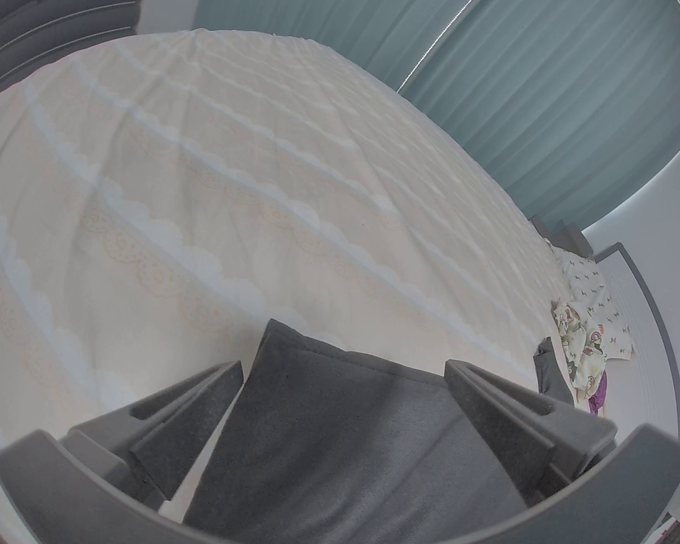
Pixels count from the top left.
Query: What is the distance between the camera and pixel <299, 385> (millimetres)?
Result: 102
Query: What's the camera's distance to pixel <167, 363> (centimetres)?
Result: 8.3
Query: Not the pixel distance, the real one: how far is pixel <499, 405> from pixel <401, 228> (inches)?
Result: 7.4
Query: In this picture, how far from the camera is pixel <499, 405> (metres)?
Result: 0.053
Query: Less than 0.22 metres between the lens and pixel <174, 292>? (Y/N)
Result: Y
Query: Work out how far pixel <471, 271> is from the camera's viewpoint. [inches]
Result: 10.3
